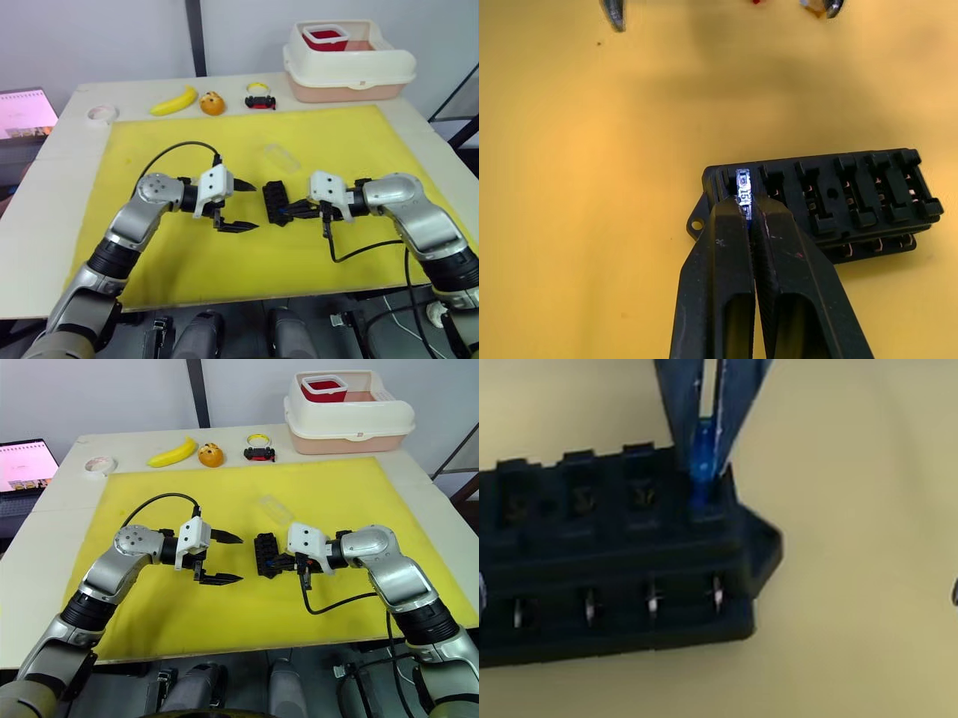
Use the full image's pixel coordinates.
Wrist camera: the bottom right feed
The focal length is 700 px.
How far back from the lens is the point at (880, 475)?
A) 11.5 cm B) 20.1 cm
B) 20.1 cm
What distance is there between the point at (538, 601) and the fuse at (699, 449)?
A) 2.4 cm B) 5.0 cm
B) 5.0 cm
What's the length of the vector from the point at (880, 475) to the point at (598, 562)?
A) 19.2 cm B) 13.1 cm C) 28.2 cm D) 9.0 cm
D) 9.0 cm
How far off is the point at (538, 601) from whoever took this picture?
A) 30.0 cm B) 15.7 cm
B) 15.7 cm
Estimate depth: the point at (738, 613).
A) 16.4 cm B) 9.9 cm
A) 16.4 cm
